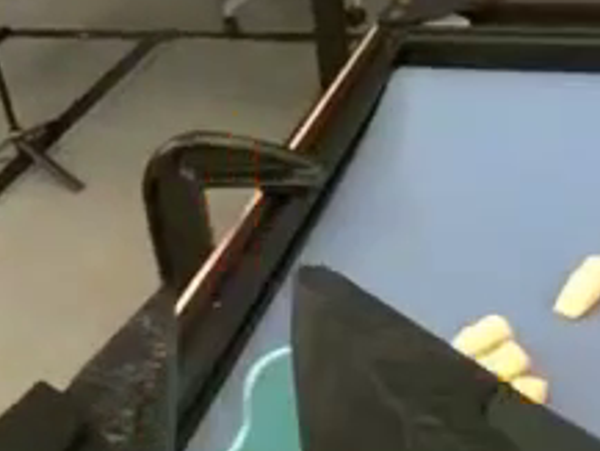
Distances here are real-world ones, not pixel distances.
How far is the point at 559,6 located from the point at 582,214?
0.183m

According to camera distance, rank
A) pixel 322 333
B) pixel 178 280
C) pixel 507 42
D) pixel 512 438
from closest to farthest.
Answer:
1. pixel 512 438
2. pixel 322 333
3. pixel 178 280
4. pixel 507 42

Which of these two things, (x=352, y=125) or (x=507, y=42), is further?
(x=507, y=42)

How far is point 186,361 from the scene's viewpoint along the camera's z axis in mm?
316

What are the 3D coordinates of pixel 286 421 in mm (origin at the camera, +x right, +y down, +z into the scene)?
(-5, 53, 250)

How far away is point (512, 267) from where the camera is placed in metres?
0.360

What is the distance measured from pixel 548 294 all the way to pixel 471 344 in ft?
0.150

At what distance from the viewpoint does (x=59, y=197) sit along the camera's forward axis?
1999 millimetres

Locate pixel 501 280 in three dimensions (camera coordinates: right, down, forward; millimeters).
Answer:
(72, 20, 353)

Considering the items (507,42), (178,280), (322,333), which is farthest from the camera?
(507,42)

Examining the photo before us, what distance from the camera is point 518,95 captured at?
460 millimetres

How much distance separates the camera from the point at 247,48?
2577 mm

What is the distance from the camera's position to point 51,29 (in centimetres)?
289.1

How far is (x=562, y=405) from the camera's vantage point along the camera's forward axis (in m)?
0.303

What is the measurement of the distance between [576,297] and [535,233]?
0.144ft

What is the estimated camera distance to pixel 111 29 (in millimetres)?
2825

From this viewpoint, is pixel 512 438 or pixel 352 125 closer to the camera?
pixel 512 438

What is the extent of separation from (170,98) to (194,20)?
1.711 feet

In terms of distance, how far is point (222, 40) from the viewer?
263.7 cm

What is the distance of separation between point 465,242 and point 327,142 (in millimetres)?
85

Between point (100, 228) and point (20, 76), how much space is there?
3.072 feet

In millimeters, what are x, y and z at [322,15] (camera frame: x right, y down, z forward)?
(45, -497, 2133)

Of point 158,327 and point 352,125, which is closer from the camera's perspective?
point 158,327
